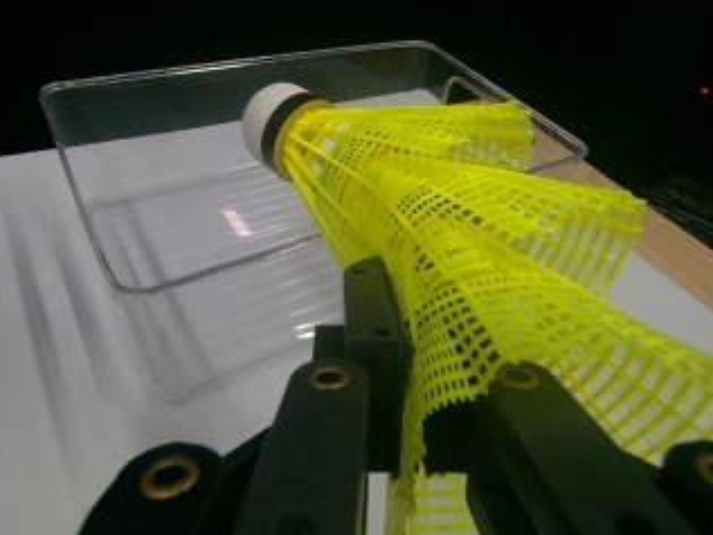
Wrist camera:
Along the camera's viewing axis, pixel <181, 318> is 18.3 centimetres out.
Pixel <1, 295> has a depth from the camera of 24.3 centimetres.
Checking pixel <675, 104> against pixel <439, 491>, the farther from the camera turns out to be pixel <675, 104>.
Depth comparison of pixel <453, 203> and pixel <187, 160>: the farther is pixel <187, 160>.
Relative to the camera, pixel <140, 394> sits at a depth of 21.8 centimetres.
